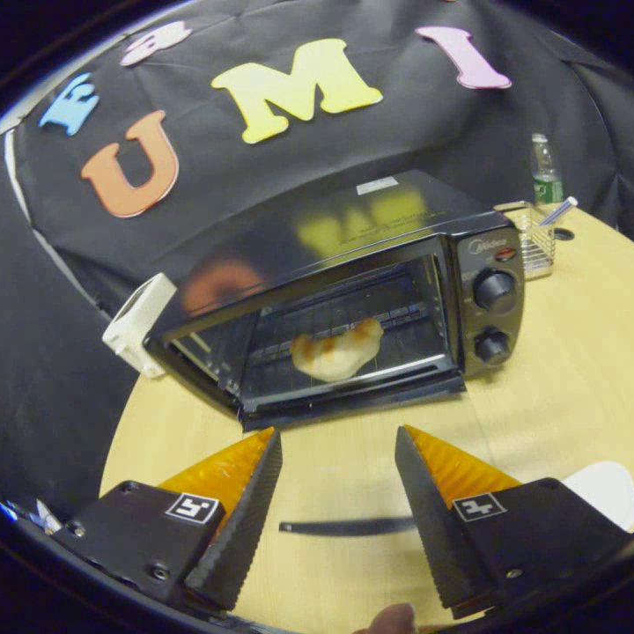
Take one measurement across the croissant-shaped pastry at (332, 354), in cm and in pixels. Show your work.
Real size ~ 10.4 cm
Endpoints: (293, 364), (380, 343)
Size in pixels = sqrt((380 - 293)**2 + (364 - 343)**2) = 89 px
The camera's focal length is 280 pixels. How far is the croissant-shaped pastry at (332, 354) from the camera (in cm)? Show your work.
Distance from the camera = focal length * real size / size in pixels = 280 * 10.4 / 89 = 32.7 cm
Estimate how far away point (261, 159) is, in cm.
55.1
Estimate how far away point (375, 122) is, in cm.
48.9
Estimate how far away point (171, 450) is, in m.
0.377
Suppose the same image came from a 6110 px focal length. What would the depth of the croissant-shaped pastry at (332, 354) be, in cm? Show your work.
Distance from the camera = focal length * real size / size in pixels = 6110 * 10.4 / 89 = 714.0 cm
